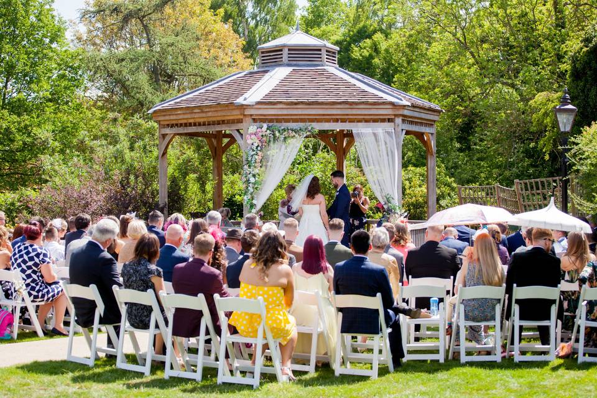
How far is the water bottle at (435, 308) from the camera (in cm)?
793.8
